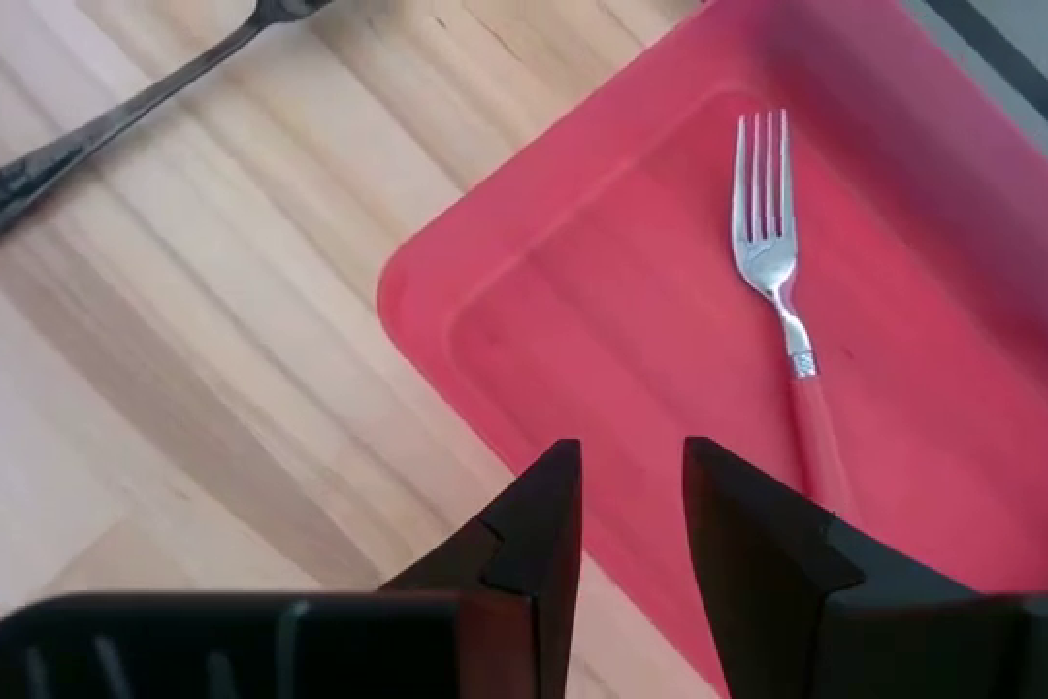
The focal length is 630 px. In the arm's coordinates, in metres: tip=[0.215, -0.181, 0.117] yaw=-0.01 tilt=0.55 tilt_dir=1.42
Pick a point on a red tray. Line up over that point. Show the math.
Red tray: pixel (1008, 338)
Spot straight below the gripper: (579, 467)
Gap right in the picture ≈ 0.171 m
Gap up in the picture ≈ 0.051 m
Picture right, in the arm's axes = (cos(yaw), sin(yaw)) = (cos(-0.01), sin(-0.01)) = (1.000, -0.010)
Picture up, in the arm's axes = (-sin(yaw), cos(yaw)) = (0.010, 1.000)
Move = gap right * picture right + gap up * picture up = 0.171 * (1.000, -0.010) + 0.051 * (0.010, 1.000) = (0.172, 0.049) m
Target = tip + move = (0.215, -0.181) + (0.172, 0.049) = (0.387, -0.132) m
Length of the move = sqrt(0.172^2 + 0.049^2) = 0.179 m
Lined up already (within 0.02 m)? 0.179 >= 0.02, so no
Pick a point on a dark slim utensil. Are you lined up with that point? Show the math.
Dark slim utensil: pixel (4, 195)
Spot straight below the gripper: (579, 467)
Gap right in the picture ≈ -0.204 m
Gap up in the picture ≈ 0.092 m
Picture right, in the arm's axes = (cos(yaw), sin(yaw)) = (cos(-0.01), sin(-0.01)) = (1.000, -0.010)
Picture up, in the arm's axes = (-sin(yaw), cos(yaw)) = (0.010, 1.000)
Move = gap right * picture right + gap up * picture up = -0.204 * (1.000, -0.010) + 0.092 * (0.010, 1.000) = (-0.203, 0.094) m
Target = tip + move = (0.215, -0.181) + (-0.203, 0.094) = (0.012, -0.087) m
Length of the move = sqrt((-0.203)^2 + 0.094^2) = 0.224 m
Lined up (within 0.02 m)? 0.224 >= 0.02, so no
